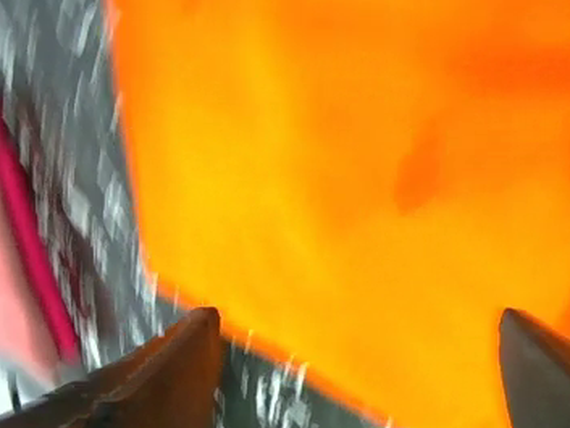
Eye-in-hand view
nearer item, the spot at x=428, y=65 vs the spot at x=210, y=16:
The spot at x=428, y=65.
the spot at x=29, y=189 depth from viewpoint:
536 mm.
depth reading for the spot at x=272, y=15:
229 mm.
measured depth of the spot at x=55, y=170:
488 mm.
